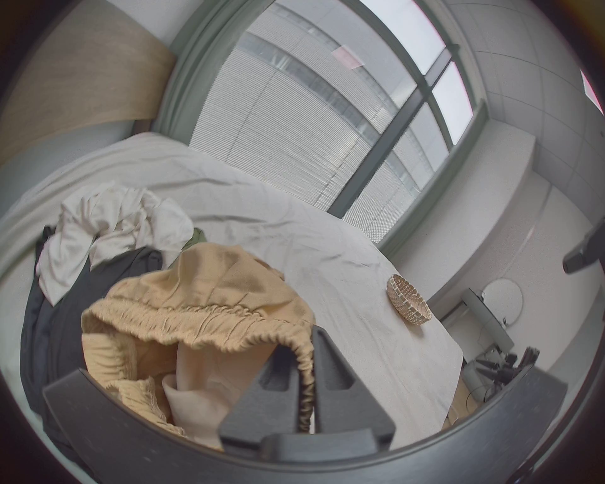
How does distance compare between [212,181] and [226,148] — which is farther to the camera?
[226,148]

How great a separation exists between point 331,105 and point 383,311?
54.68 inches

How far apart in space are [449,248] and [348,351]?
1993mm

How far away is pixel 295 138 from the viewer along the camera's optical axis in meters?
1.110

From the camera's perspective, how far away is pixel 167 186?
0.398 meters

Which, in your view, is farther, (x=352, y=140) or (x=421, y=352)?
(x=352, y=140)

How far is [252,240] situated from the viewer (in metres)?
0.459

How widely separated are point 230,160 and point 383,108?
1.377 meters

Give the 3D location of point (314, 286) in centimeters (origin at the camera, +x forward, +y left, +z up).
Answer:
(45.5, -3.6, -12.6)

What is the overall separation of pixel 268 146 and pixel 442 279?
2.218 meters

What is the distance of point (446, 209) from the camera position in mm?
1593

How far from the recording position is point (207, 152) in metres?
0.963

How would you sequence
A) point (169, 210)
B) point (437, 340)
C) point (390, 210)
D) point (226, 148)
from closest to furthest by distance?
1. point (169, 210)
2. point (437, 340)
3. point (226, 148)
4. point (390, 210)

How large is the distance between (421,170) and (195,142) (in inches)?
85.99

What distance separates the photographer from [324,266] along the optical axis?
57.8 cm

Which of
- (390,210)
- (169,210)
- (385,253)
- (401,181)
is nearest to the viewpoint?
(169,210)

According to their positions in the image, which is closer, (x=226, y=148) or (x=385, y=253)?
(x=226, y=148)

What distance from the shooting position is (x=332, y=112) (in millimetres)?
1048

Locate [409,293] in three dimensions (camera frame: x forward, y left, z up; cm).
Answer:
(75.9, -57.7, -27.8)

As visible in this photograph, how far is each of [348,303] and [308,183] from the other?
1.143 metres

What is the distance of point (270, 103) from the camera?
0.899 meters

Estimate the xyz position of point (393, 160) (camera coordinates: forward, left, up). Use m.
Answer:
(1.366, -0.891, 0.797)

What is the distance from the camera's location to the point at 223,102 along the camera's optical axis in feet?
2.628
